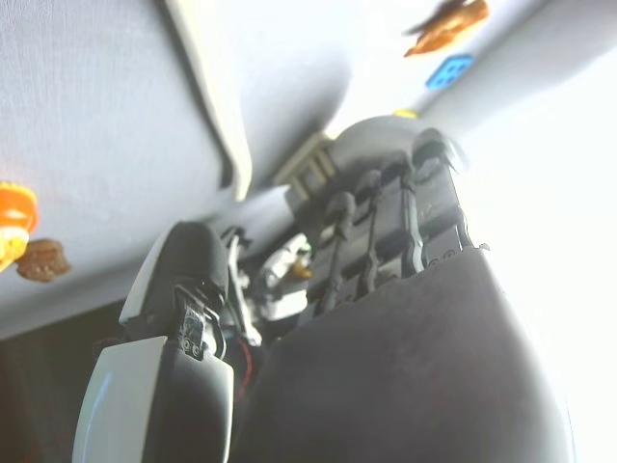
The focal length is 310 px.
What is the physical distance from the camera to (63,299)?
491 mm

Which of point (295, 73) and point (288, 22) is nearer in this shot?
point (288, 22)

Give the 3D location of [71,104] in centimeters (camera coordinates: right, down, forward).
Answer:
(-15.2, -8.1, 18.3)

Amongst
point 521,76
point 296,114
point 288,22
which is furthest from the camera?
point 521,76

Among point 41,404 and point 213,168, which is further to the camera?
point 41,404

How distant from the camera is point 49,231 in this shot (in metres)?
0.298

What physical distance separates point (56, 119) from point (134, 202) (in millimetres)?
144

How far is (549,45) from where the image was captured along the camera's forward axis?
0.340m

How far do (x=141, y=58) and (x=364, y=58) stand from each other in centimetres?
18.3

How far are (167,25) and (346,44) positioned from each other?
138 millimetres

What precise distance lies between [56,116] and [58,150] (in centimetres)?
3.6

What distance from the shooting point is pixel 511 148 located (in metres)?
0.428

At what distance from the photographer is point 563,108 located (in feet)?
1.205

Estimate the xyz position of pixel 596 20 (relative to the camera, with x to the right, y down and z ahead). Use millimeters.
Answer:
(271, -221, 304)

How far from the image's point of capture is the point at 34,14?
132 millimetres

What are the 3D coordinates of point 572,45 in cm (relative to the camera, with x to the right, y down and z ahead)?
(26.3, -20.8, 32.7)

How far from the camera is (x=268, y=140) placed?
333 millimetres

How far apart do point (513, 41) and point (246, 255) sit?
0.694 meters

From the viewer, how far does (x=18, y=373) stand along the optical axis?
1.713 ft

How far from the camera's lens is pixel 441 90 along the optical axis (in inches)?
16.59

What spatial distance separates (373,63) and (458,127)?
20.9 cm

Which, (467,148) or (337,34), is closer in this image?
(337,34)

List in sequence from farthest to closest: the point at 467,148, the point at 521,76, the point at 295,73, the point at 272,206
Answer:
the point at 272,206 → the point at 467,148 → the point at 521,76 → the point at 295,73
